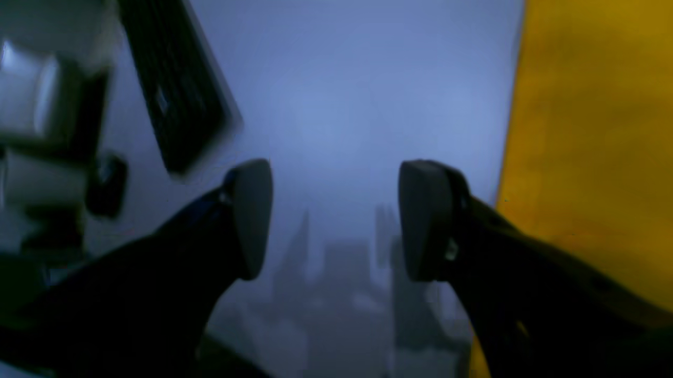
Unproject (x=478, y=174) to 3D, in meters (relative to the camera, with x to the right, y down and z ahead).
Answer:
(0.090, -0.012, 0.188)

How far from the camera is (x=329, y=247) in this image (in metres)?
0.252

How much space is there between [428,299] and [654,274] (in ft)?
0.381

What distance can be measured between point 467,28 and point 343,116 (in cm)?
11.6

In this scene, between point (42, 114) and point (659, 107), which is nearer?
point (659, 107)

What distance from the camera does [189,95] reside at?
33.3 cm

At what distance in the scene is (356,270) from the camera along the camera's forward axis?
23.4 cm

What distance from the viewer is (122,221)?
48.8 centimetres

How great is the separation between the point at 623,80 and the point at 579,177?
0.183 ft

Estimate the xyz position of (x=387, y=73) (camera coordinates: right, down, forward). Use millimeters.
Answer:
(38, -99, 237)

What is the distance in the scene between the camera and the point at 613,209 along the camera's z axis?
144mm

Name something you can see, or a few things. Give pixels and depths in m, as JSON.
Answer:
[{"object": "T-shirt", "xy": [588, 158], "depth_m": 0.153}]

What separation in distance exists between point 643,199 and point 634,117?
4.2 cm

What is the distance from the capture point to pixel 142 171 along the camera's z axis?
458 mm

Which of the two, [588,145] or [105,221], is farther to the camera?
[105,221]

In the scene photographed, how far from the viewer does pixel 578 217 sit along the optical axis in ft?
0.497

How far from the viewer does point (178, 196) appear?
39.5 centimetres

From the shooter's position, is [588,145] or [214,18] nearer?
[588,145]
